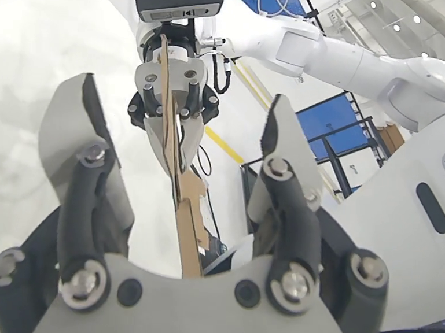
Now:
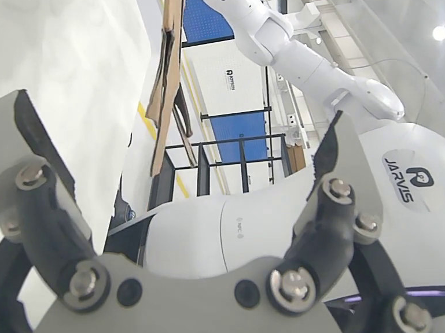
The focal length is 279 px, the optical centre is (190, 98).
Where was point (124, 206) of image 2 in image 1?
[213, 241]
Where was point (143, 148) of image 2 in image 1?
[226, 173]
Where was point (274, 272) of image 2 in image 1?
on the gripper
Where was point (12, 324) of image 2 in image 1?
on the gripper
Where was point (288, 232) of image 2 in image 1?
hidden
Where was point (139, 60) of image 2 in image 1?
hidden
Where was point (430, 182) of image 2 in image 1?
out of view
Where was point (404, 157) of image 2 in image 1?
out of view
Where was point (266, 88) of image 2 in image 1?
hidden
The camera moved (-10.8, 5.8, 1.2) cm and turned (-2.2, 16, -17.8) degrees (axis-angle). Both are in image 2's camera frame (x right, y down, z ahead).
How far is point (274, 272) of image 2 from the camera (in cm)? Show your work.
Match in image 1: it moves with the camera, so can't triangulate
Depth by eye ≈ 5.9 cm
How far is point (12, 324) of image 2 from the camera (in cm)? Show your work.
Match in image 1: it moves with the camera, so can't triangulate
Depth by eye ≈ 6.1 cm
